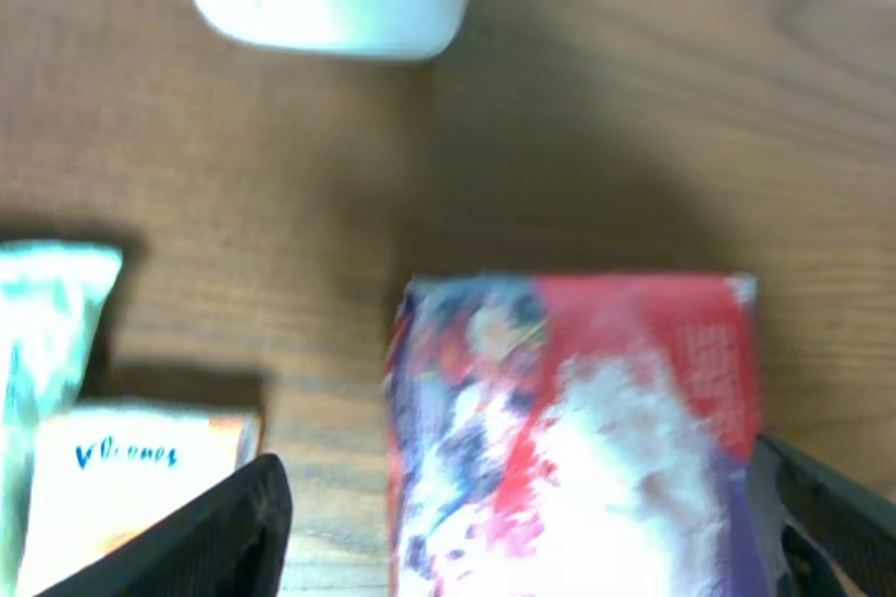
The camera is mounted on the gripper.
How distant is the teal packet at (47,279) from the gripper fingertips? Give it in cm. 14.8 centimetres
